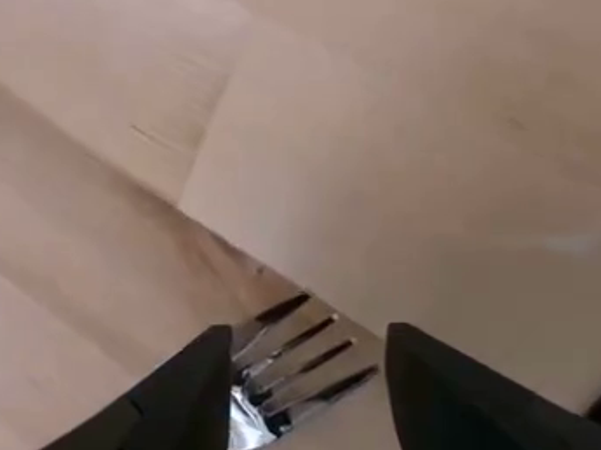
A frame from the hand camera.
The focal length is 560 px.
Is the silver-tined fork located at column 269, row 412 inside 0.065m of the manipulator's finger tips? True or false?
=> true
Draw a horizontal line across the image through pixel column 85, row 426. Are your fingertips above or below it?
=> above
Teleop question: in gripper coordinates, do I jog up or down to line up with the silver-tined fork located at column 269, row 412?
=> down
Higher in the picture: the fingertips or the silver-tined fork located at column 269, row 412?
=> the fingertips
